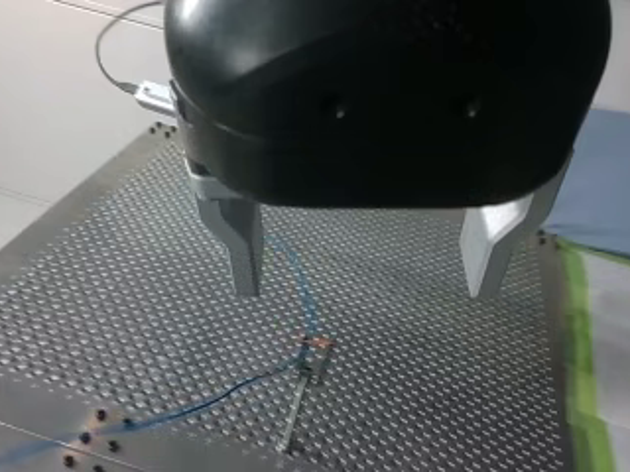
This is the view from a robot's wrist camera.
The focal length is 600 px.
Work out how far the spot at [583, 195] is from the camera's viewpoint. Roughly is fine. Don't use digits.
One hundred twenty-two centimetres
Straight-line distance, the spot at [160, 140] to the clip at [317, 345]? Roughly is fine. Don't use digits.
Fifty-eight centimetres
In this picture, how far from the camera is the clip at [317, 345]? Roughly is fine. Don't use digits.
Seventy-seven centimetres
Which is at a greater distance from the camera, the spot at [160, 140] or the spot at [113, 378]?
The spot at [160, 140]
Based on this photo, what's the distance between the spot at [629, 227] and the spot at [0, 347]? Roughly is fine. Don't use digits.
One hundred nine centimetres
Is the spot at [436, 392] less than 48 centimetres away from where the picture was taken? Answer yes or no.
No
